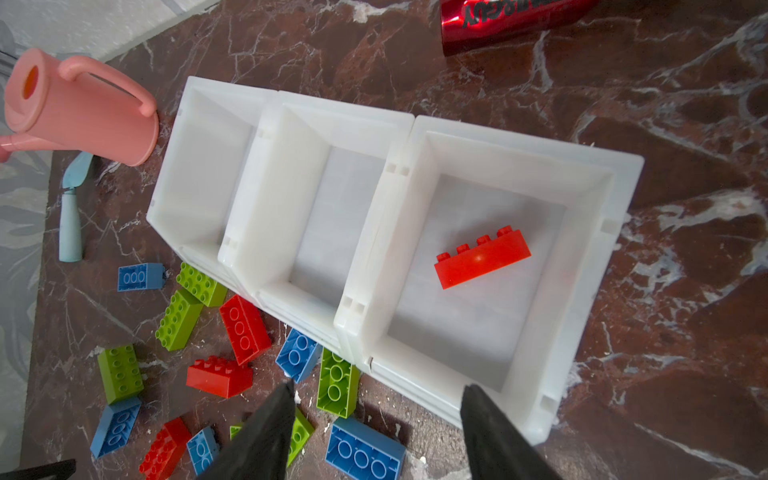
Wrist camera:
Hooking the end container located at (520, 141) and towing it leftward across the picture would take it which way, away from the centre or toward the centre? Toward the centre.
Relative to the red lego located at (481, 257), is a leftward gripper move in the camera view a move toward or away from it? Away from.
